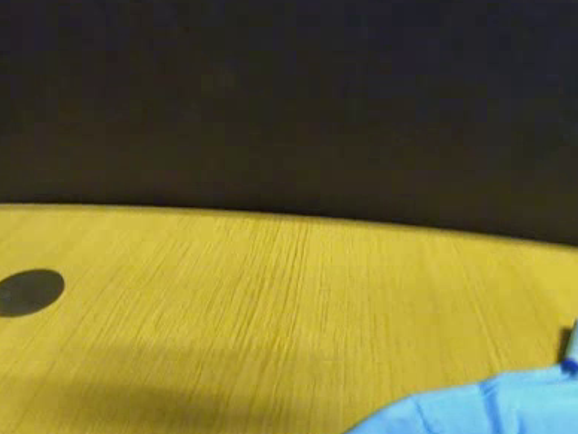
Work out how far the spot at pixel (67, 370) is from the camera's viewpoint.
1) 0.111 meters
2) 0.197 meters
2
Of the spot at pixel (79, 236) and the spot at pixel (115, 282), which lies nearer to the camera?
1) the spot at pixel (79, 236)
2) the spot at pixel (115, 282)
2
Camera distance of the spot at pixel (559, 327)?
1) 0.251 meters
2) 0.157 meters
1
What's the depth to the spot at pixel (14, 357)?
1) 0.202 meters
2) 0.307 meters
1
